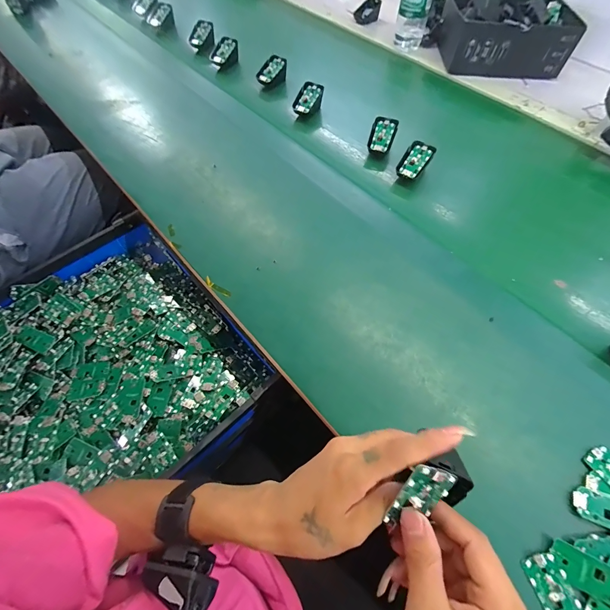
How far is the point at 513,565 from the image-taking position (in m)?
0.299

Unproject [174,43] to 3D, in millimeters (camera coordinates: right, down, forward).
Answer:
(-372, -744, 883)

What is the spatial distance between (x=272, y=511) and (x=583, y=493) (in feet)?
1.050

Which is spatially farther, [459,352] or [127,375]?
[127,375]

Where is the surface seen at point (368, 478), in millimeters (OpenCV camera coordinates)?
(44, 120, 214)

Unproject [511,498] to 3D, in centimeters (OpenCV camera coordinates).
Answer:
(21.3, 19.9, 32.0)

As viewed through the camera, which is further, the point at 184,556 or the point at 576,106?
the point at 576,106

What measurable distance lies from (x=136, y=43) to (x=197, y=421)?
3.411 ft

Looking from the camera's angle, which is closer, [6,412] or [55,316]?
[6,412]

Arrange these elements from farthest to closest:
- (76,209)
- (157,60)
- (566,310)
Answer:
(157,60) → (76,209) → (566,310)

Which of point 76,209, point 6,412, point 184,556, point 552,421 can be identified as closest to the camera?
point 184,556

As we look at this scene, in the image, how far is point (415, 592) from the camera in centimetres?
19.7

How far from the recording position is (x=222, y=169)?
556 mm

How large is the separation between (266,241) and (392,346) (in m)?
0.239

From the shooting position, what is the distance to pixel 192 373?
0.487 m

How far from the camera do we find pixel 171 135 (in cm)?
60.5

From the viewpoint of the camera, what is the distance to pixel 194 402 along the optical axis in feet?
1.532

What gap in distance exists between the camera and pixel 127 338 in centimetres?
52.5

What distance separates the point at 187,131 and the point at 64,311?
1.342ft

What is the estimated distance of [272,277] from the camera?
44.9 centimetres

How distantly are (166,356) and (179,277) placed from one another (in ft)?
0.525

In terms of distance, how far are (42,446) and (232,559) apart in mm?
316

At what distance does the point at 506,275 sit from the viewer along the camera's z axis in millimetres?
441
